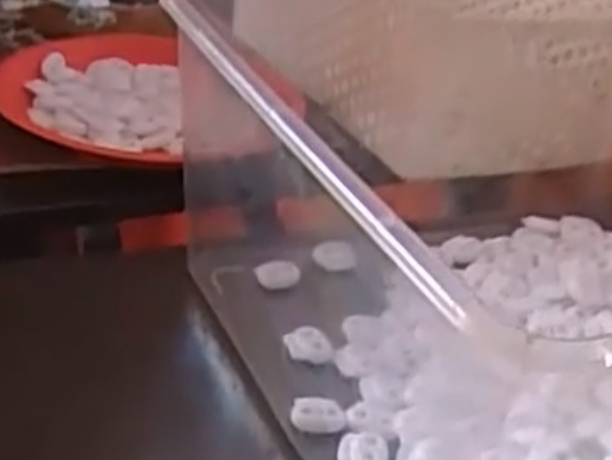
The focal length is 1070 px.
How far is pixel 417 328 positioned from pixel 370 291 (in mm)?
39

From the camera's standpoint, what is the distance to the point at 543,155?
685mm

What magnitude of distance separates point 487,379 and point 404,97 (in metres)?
0.248

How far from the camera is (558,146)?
68.5 centimetres

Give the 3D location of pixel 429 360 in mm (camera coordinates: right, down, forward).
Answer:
(53, 57, 486)

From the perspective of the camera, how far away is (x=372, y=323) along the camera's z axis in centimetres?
51.4

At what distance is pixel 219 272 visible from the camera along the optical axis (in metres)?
0.541

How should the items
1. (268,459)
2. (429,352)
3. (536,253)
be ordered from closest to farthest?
(268,459) < (429,352) < (536,253)

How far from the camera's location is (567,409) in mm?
460

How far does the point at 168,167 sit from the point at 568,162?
0.256 metres

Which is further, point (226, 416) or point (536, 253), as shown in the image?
point (536, 253)

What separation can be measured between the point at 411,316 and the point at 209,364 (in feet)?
0.325

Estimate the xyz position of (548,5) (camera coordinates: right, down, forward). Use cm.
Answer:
(13.6, -12.7, 62.7)

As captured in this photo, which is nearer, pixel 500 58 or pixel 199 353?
pixel 199 353

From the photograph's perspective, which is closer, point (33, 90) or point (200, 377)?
point (200, 377)

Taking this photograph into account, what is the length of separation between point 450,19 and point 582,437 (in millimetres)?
265

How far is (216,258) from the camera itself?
0.550 m

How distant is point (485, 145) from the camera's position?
0.674 meters

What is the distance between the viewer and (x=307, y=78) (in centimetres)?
73.2

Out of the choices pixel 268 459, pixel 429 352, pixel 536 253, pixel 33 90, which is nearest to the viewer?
pixel 268 459

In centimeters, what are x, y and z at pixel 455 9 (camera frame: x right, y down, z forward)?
(8.3, -12.5, 61.9)

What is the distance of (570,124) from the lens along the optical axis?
2.210 ft

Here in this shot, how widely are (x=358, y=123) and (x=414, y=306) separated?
0.677ft
